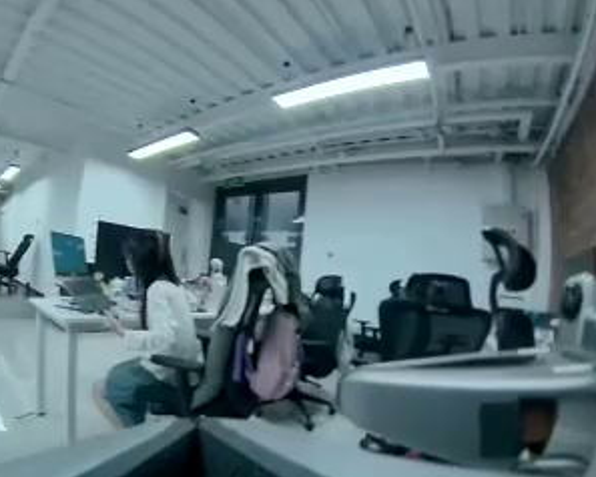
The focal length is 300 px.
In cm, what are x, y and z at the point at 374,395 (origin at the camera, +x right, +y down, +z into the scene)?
(3.4, 6.2, 11.9)

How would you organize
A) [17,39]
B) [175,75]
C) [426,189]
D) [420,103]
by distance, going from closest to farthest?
[17,39], [175,75], [420,103], [426,189]

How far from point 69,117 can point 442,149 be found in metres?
4.12

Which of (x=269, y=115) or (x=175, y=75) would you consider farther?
(x=269, y=115)

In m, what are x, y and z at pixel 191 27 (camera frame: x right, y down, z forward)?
(-0.675, -1.623, 1.979)

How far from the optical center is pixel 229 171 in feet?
13.60

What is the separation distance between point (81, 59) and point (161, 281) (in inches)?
91.18

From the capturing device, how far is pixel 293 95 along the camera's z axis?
235.5 cm

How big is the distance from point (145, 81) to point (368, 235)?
9.783 ft

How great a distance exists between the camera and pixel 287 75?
2.69 metres

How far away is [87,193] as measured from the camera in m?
2.99

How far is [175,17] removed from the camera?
185.2 cm

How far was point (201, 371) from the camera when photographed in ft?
3.63

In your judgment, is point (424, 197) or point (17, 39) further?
point (424, 197)

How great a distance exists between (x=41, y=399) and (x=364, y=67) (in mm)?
2978

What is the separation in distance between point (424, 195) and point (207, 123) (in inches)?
100.07

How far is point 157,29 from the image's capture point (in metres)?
1.93

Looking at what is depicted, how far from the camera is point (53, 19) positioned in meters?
1.51

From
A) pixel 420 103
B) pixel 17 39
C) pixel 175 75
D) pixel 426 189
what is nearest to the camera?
pixel 17 39

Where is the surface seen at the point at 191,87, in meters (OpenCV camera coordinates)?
(-0.949, -1.524, 2.733)

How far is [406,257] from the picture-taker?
11.892 ft

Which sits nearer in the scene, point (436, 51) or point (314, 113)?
point (436, 51)

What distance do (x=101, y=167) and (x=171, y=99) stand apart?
1264mm
